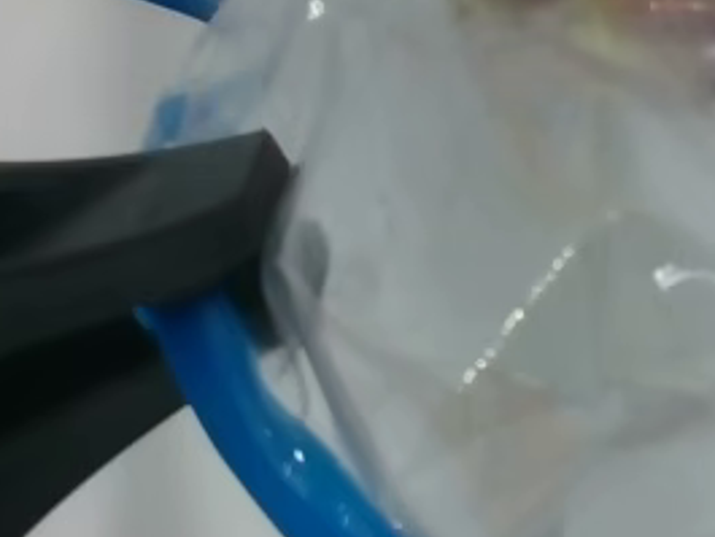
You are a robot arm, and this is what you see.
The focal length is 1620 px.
Q: How much more distant than pixel (209, 465) is pixel (4, 141)? I need it in millimeters. No need to be exact. Write numbers in words.
A: one hundred seventy-seven millimetres
Q: How much more distant than pixel (195, 457) is pixel (28, 14)? I need it in millimeters. No need to be exact. Write numbers in words.
A: one hundred thirty-five millimetres
Q: How much more distant than pixel (157, 505) is pixel (49, 530)? I need it in millimeters. No need to be exact. Write numbers in words.
A: eighty-eight millimetres
Q: If you stretched a string from pixel (4, 141) straight to pixel (209, 465), how long would it be? I need it in millimeters. No need to be exact. Write numbers in words.
A: two hundred thirty-three millimetres
Q: Estimate the distance between the camera and pixel (82, 141). I need it in millimeters. No need to be exact. Write numbers in words.
A: six hundred thirteen millimetres
Q: What's the distance between pixel (195, 457) and pixel (49, 530)? I need it in millimeters. No need to be exact. Write numbers in words.
A: one hundred thirty-eight millimetres
Q: I'm wondering how far pixel (28, 14) is from pixel (157, 505). I need it in millimeters. No need to be exact. Write numbers in words.
A: two hundred twenty millimetres
